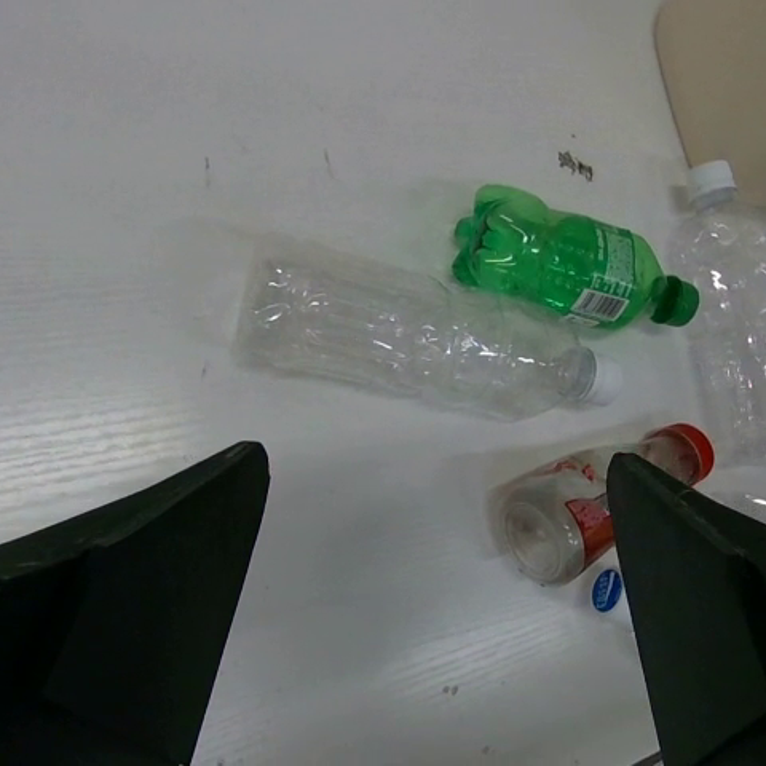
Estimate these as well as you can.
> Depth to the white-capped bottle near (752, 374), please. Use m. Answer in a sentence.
The white-capped bottle near (752, 374) appears at a camera distance of 0.469 meters.
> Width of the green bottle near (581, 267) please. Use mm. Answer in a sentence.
From the image, the width of the green bottle near (581, 267) is estimated at 55 millimeters.
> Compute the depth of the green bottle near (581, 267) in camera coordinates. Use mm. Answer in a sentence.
Along the camera's viewing axis, the green bottle near (581, 267) is 343 millimeters out.
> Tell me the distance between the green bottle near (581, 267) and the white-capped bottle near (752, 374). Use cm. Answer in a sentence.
The green bottle near (581, 267) and the white-capped bottle near (752, 374) sit about 20.6 centimeters from each other.
